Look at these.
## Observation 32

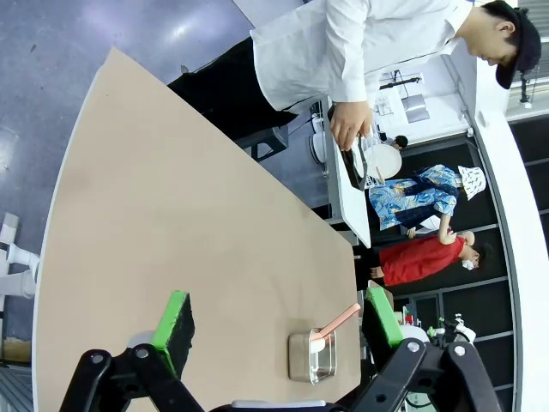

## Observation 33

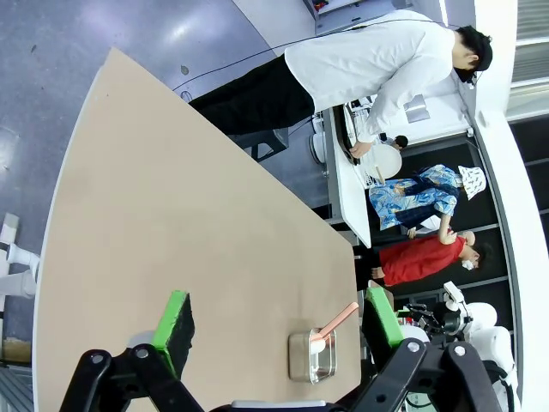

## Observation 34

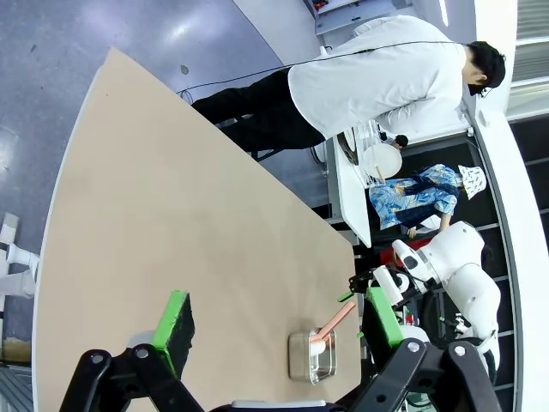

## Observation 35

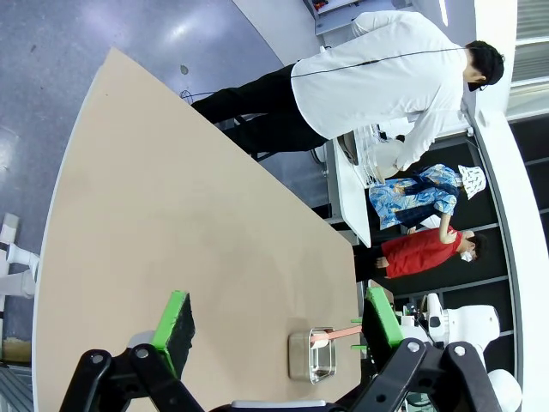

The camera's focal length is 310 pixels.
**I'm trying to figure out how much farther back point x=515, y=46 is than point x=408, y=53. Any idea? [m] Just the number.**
1.7

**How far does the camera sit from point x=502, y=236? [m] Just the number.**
3.6

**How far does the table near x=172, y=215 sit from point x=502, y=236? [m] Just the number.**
4.7

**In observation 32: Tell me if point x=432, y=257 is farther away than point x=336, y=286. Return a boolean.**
True

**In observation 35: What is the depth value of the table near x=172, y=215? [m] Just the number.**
0.4

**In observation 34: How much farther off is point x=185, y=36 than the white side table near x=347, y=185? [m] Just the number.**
0.4

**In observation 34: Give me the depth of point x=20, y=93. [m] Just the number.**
0.8

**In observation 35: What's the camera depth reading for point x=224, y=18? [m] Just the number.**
2.4

